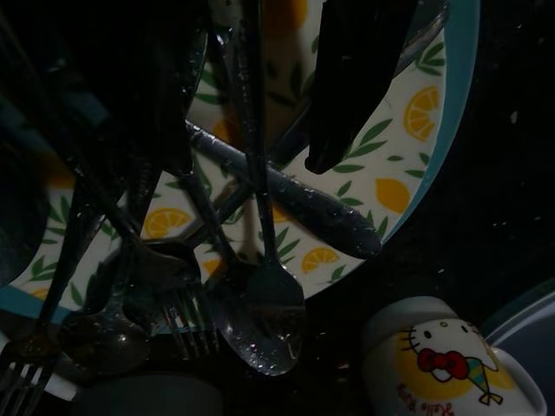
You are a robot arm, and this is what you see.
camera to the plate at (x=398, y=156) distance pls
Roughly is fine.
6 in.
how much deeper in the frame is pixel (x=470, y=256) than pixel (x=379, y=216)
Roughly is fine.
3 in.
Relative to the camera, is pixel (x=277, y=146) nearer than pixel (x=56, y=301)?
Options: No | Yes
Yes
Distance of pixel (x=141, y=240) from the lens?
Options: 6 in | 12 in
6 in
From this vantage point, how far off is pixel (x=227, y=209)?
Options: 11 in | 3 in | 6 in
6 in
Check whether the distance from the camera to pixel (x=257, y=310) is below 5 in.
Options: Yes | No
No
